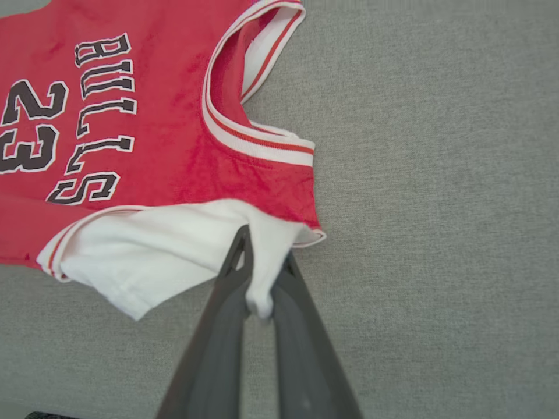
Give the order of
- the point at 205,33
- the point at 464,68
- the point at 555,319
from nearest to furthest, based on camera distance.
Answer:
the point at 555,319 → the point at 464,68 → the point at 205,33

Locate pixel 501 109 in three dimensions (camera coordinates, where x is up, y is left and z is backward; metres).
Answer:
(0.065, -0.142, -0.196)

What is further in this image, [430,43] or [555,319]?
[430,43]

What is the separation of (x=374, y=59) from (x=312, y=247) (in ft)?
0.46

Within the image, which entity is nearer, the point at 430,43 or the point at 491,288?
the point at 491,288

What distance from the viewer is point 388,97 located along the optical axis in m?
0.20

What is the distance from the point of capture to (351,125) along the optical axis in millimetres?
199

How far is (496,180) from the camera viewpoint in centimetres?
18.6

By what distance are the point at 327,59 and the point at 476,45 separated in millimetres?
102

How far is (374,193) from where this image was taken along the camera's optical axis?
18.9 centimetres

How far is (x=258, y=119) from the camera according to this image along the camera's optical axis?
204mm

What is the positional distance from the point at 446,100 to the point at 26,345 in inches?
13.76

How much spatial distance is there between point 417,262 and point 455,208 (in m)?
0.04

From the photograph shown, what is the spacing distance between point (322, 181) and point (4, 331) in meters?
0.27

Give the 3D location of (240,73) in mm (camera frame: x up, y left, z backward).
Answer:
(97, 28, -202)

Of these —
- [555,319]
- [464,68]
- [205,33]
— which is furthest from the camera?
[205,33]

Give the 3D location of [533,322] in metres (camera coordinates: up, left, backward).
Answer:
(-0.064, -0.142, -0.172)

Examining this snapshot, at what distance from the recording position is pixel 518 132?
0.19m

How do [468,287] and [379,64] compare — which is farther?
[379,64]

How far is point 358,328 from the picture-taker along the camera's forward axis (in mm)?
179

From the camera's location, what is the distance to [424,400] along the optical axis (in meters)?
0.17

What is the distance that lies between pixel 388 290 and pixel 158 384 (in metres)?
0.16

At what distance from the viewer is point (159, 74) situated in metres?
0.22
